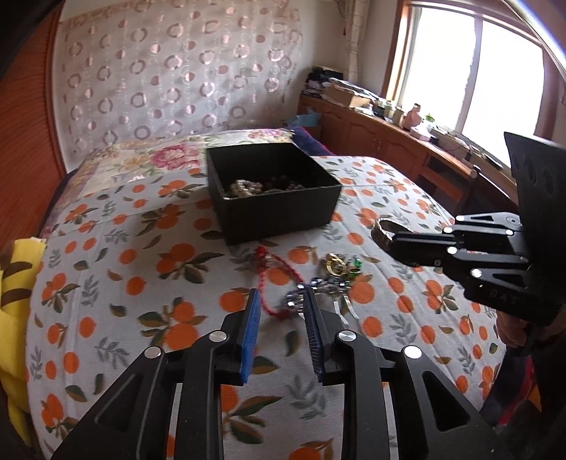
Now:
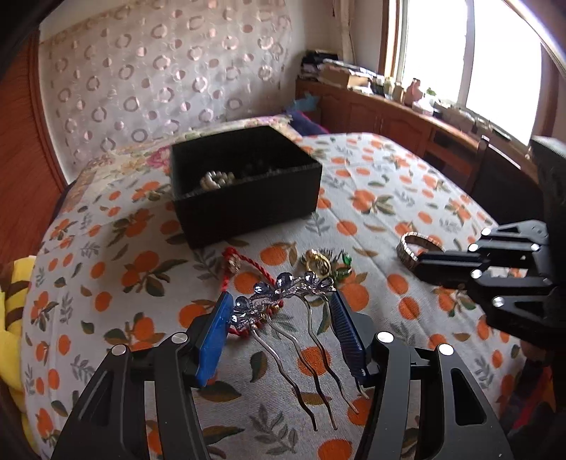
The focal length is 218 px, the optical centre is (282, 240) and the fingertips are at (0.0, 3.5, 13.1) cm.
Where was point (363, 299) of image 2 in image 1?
[370, 294]
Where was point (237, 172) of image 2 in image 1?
[264, 182]
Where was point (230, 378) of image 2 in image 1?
[268, 353]
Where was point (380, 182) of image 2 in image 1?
[381, 203]
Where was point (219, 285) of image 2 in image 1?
[255, 277]
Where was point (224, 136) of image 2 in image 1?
[254, 150]
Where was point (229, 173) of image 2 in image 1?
[257, 183]
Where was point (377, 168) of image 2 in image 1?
[379, 190]
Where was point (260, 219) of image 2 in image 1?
[288, 225]
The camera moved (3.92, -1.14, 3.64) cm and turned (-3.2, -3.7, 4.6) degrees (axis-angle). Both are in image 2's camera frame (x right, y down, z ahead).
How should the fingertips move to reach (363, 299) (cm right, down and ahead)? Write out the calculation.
Same point in image 1: (370, 294)
Lens distortion: too large to triangulate
Depth by eye ≈ 15.6 cm
Right of the camera ≈ 6.3 cm
Down from the camera ≈ 4.6 cm
Offset = (right, down, depth) - fingertips = (6.3, 4.6, 15.6) - (0.0, 3.5, 13.1) = (6.3, 1.1, 2.5) cm
Between the fingers? no
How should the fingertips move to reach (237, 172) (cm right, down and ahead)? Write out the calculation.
Same point in image 1: (264, 182)
Lens distortion: small
Corrected for the turn = (264, 182) rotated by (3.2, 3.7, -4.6) degrees = (273, 170)
Shift in x = 273 - 237 = 36 px
Pixels from centre = 273 - 282 = -9 px
Depth = (focal length · move right - pixels from centre · move ahead) / shift = (218 · 3.92 - (-9) · 3.64) / 36 = (854.56 - (-32.76)) / 36 = 887.32 / 36 = 24.6 cm
Right of the camera ≈ -5.3 cm
Down from the camera ≈ -8.2 cm
Offset = (right, down, depth) - fingertips = (-5.3, -8.2, 24.6) - (0.0, 3.5, 13.1) = (-5.3, -11.7, 11.5) cm
Between the fingers? no
